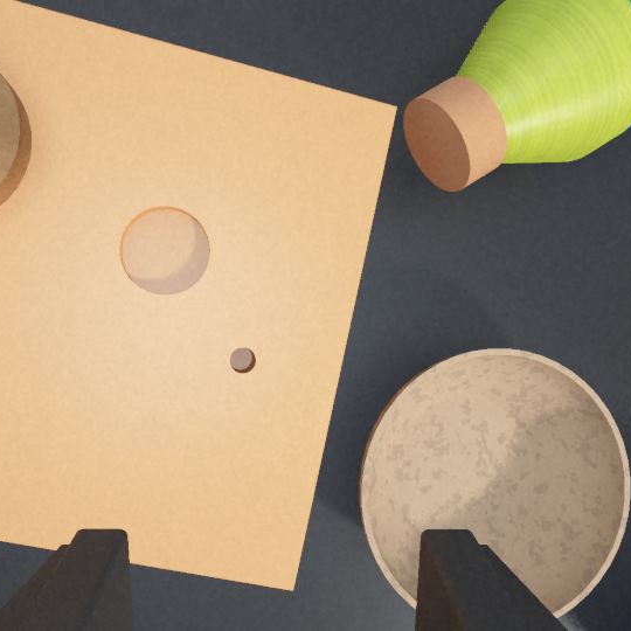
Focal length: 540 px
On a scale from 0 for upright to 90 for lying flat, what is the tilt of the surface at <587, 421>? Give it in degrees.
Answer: 24°
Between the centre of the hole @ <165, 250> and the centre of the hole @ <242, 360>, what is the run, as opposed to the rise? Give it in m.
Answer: 0.04 metres
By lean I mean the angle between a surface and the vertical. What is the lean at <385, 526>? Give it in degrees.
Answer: 42°
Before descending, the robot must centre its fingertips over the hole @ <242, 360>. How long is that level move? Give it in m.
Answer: 0.03 metres
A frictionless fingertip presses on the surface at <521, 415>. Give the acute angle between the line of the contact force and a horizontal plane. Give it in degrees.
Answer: 54°
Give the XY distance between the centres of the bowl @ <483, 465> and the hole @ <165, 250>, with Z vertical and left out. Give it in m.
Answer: 0.12 metres
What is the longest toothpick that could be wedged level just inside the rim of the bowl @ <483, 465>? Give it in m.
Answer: 0.08 metres
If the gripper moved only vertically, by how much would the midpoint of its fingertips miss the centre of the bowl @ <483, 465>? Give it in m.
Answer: 0.08 metres
